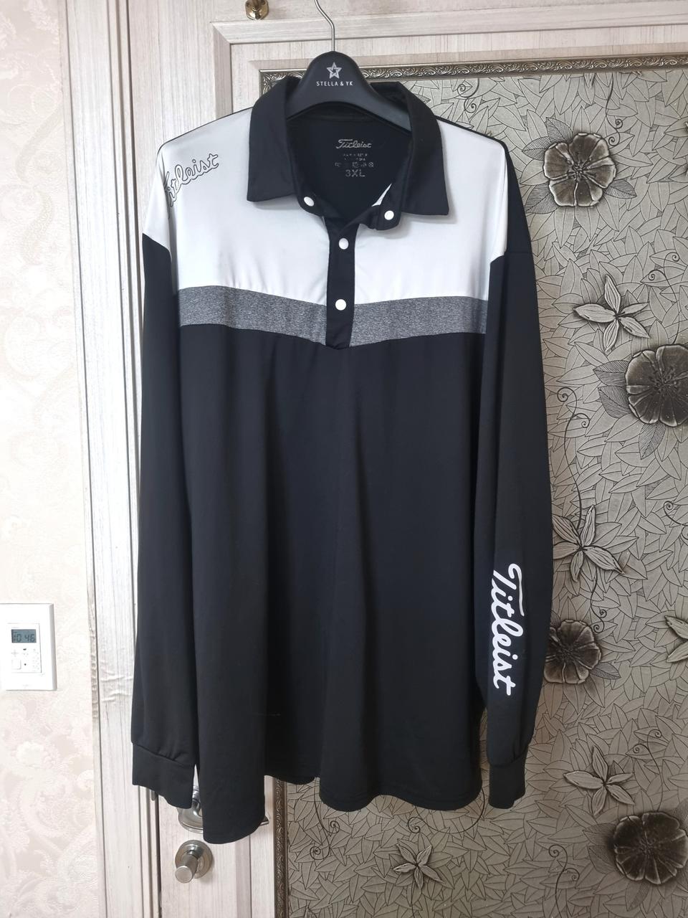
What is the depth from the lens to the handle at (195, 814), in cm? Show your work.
Edge pixels: (192, 792), (267, 825)
Actual span parallel to the image plane ≈ 10.7 cm
Span in pixels = √((267 − 192)² + (825 − 792)²) = 82 px
Focal length ≈ 690 px
Depth = focal length × actual span / span in pixels = 690 × 10.7 / 82 = 90.0 cm
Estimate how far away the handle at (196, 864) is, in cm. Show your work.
Edge pixels: (190, 840), (190, 882)
Actual span parallel to the image plane ≈ 5.7 cm
Span in pixels = 882 − 840 = 42 px
Depth = focal length × actual span / span in pixels = 690 × 5.7 / 42 = 93.6 cm
